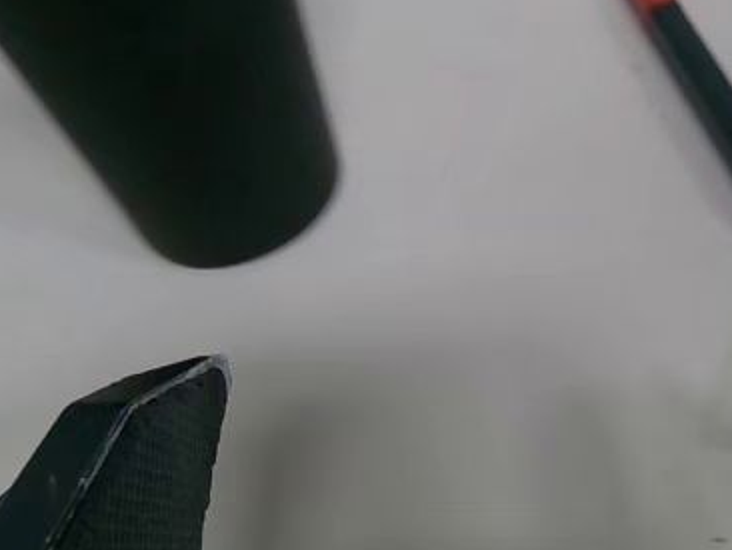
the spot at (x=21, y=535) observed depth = 6.3 cm
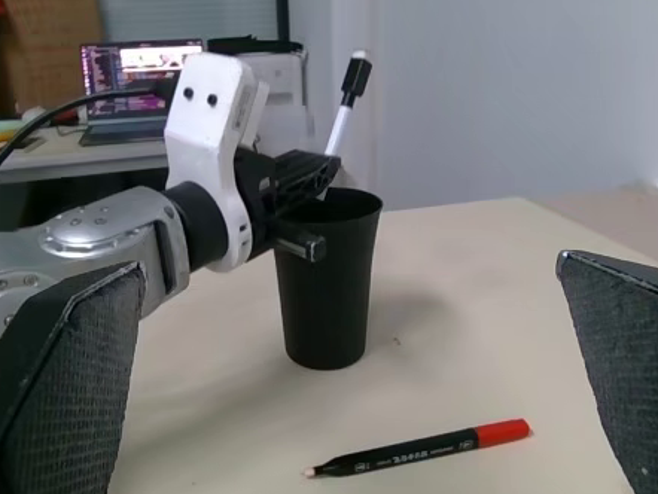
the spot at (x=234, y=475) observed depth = 31.9 cm
